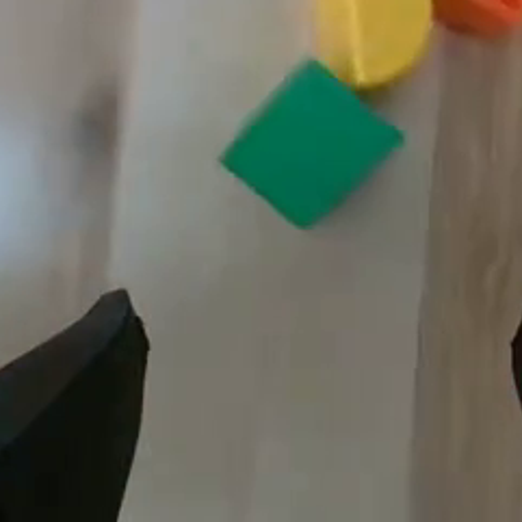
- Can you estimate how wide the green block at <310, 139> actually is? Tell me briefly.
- roughly 31 mm
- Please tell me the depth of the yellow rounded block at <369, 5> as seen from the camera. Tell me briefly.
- Depth: 166 mm.
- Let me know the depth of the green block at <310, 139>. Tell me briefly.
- It's roughly 173 mm from the lens.
